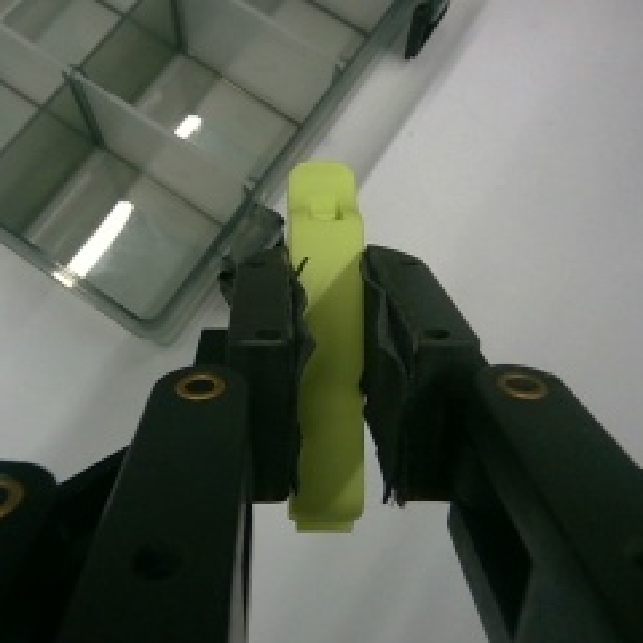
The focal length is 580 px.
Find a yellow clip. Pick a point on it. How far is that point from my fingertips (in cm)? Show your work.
Where the fingertips would meet: pixel (338, 332), depth ~ 11.2 cm
Yellow clip: pixel (322, 234), depth ~ 9.3 cm
Forward = object depth - fingertip depth = 9.3 - 11.2 = -1.9 cm
Right of the fingertips ~ -0.4 cm
Down from the fingertips ~ -1.6 cm
Total distance = sqrt(forward**2 + right**2 + down**2) = sqrt((-1.9)**2 + (-0.4)**2 + (-1.6)**2) = 2.5 cm
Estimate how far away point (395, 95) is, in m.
0.223
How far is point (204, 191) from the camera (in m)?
0.186
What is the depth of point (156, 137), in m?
0.171
